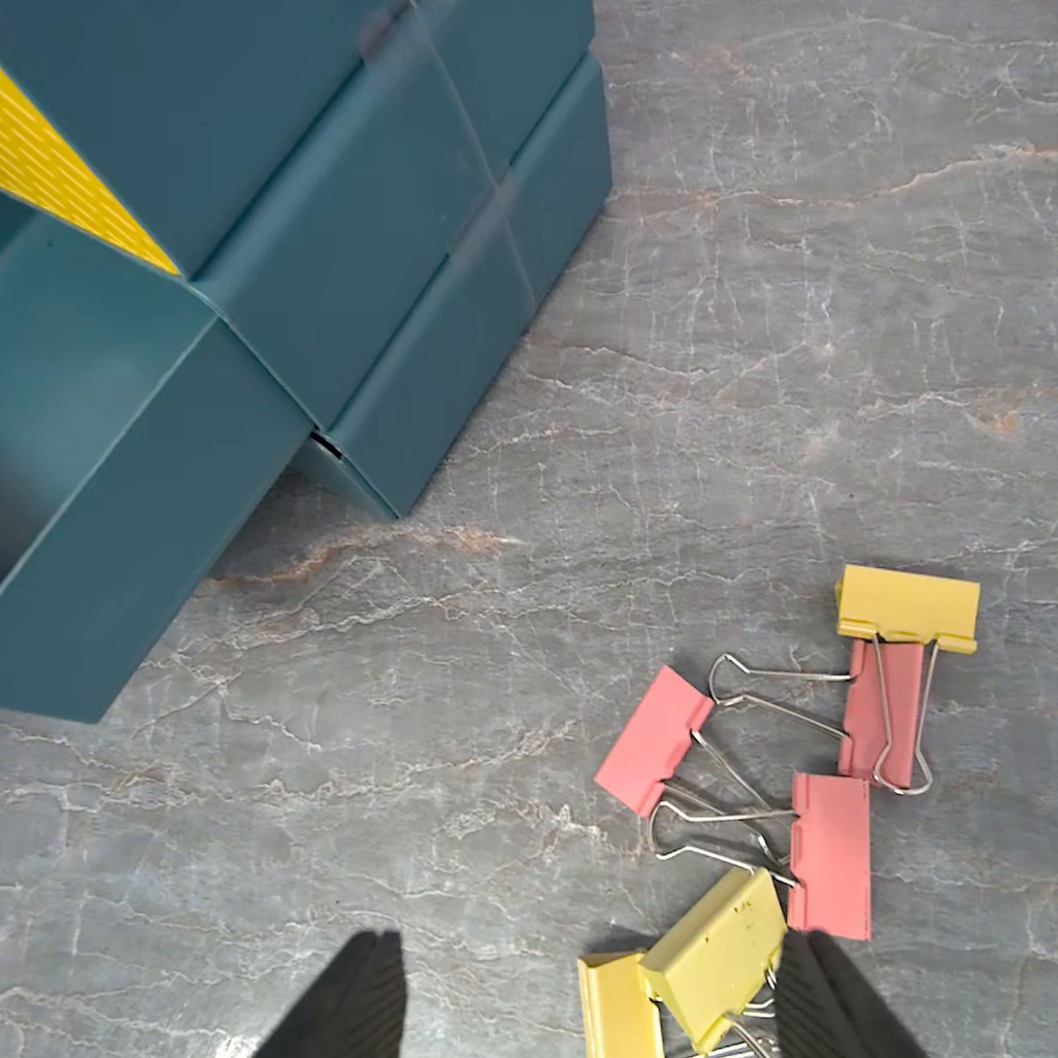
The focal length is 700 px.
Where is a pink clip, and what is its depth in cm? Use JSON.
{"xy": [670, 713], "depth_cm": 27.4}
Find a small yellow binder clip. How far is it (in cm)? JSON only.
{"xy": [897, 605], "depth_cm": 27.4}
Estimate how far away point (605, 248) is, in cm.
36.7
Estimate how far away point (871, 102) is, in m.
0.377
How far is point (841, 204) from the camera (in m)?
0.358
